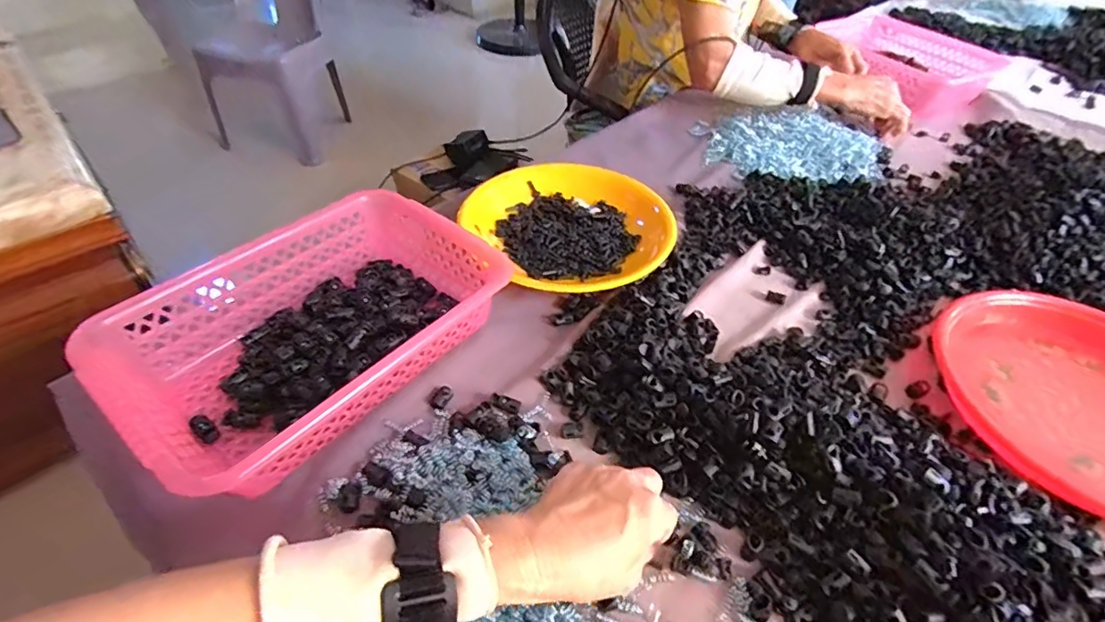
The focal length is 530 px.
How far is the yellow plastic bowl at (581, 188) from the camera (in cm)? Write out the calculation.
Endpoints: (457, 222), (677, 222)
True span ≈ 25.7 cm
Span in pixels = 677 − 457 = 220 px
Distance from the camera = focal length × true span ÷ span in pixels = 530 × 25.7 ÷ 220 = 61.9 cm
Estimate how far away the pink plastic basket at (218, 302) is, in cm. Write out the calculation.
Endpoints: (136, 459), (453, 221)
True span ≈ 35.3 cm
Span in pixels = √((453 − 136)² + (459 − 221)²) = 396 px
Distance from the camera = focal length × true span ÷ span in pixels = 530 × 35.3 ÷ 396 = 47.2 cm
